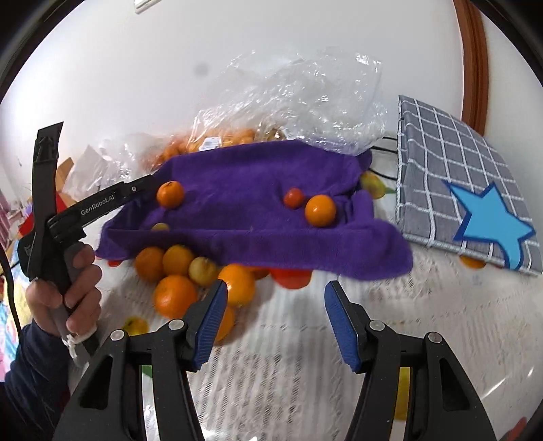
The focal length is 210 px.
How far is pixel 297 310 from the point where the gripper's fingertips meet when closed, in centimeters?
4.4

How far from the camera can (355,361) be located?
6.2cm

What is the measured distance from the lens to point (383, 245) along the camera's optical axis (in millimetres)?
153

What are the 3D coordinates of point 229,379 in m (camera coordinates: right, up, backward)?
(-0.034, -0.109, -0.122)

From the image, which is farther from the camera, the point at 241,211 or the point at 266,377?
the point at 241,211

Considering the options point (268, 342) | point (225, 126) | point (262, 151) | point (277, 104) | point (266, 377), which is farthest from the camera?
point (225, 126)

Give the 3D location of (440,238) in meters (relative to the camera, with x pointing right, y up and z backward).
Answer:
(0.158, -0.008, -0.155)

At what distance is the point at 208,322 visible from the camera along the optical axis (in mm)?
81

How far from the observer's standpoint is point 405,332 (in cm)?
12.4

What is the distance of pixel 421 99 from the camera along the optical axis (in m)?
0.341

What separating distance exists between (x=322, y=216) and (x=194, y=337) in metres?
0.160

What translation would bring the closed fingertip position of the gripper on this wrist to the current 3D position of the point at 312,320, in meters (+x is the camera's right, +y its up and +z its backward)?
(0.027, -0.033, -0.021)

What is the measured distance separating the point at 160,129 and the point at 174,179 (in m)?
0.300

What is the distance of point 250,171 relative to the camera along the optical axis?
32.0 cm

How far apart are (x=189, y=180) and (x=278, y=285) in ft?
0.863

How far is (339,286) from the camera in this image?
0.103 metres

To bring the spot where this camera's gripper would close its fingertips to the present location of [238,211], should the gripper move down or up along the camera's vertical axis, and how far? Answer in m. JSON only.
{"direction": "up", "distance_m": 0.061}

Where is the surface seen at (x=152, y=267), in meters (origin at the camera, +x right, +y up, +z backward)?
(-0.126, -0.038, -0.185)

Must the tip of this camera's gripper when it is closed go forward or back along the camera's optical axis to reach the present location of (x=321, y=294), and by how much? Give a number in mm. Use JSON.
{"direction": "forward", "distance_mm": 36}

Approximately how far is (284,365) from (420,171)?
0.275 metres

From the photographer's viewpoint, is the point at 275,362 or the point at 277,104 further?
the point at 277,104

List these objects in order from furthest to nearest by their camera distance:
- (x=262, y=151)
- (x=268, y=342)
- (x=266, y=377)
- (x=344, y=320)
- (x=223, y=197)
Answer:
(x=262, y=151)
(x=223, y=197)
(x=268, y=342)
(x=266, y=377)
(x=344, y=320)

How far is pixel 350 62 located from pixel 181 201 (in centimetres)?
32.0

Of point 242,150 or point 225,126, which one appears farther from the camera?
point 225,126

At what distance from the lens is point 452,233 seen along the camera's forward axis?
152 millimetres

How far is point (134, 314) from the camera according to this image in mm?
169
